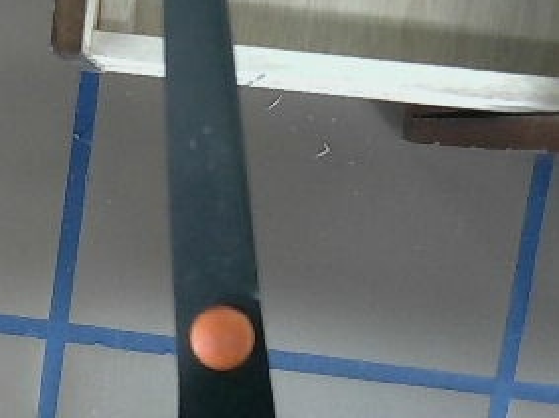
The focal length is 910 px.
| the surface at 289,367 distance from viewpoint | 475 mm |
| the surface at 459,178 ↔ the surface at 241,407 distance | 356 mm |
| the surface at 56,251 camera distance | 448 mm |
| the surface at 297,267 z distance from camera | 474 mm |
